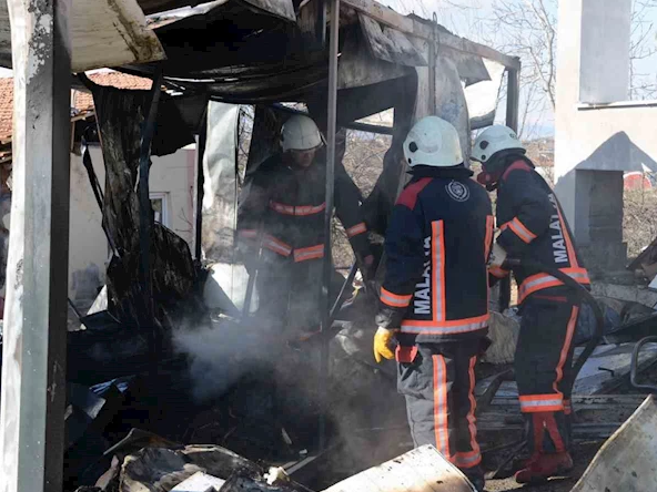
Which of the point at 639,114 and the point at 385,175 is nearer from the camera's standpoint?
the point at 385,175

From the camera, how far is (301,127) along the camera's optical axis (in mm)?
6293

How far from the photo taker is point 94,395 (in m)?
3.97

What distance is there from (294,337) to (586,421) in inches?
86.6

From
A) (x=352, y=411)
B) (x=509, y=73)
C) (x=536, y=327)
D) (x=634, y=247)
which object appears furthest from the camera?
(x=634, y=247)

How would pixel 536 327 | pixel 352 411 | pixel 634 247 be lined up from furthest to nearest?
pixel 634 247, pixel 352 411, pixel 536 327

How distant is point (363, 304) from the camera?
5843mm

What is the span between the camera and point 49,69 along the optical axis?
2.29 metres

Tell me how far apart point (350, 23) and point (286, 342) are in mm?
2375

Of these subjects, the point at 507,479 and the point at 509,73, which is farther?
the point at 509,73

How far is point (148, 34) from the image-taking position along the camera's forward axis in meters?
3.61

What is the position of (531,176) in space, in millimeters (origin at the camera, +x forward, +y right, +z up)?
(4653, 1246, 427)

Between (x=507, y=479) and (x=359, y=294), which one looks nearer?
(x=507, y=479)

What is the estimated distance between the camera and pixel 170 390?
4895mm

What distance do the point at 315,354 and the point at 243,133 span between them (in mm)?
3297

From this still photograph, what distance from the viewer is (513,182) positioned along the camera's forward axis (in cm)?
464

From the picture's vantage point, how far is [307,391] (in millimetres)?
5259

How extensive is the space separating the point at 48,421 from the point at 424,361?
2.29 m

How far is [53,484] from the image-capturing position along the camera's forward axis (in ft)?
7.67

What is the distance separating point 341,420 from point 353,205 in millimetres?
1704

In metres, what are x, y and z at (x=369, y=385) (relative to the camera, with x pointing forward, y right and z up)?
(5.53, 0.29, -1.01)

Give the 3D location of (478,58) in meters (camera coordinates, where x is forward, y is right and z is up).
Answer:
(6.98, 1.39, 1.74)

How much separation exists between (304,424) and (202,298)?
165cm
